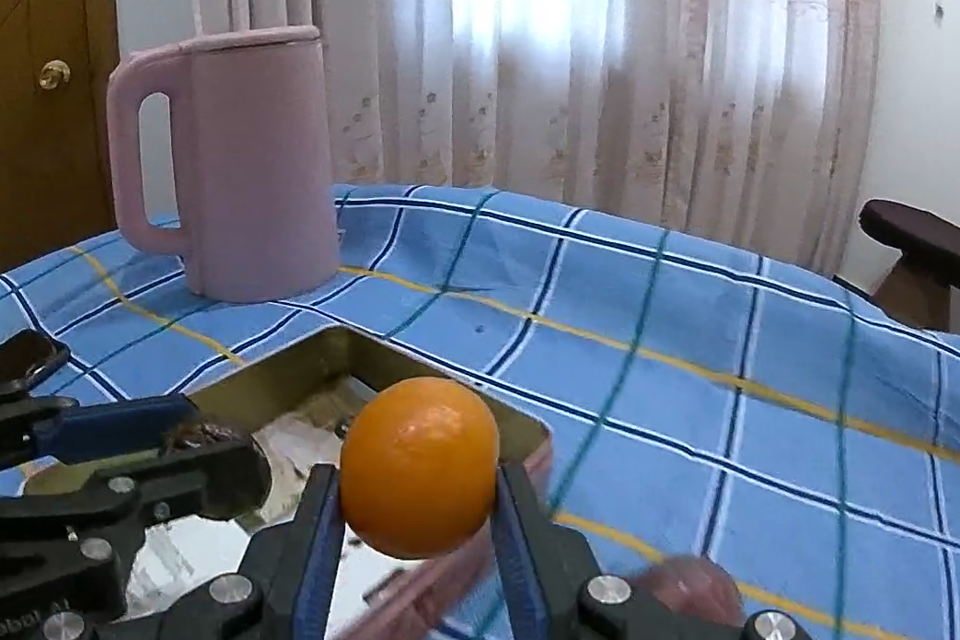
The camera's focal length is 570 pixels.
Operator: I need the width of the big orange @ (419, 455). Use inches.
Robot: Approximately 1.2 inches.
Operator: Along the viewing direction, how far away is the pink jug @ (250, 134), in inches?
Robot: The depth is 15.4 inches.
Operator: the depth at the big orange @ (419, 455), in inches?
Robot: 4.2 inches.
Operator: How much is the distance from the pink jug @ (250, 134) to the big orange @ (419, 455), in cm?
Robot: Just about 35.5 centimeters.
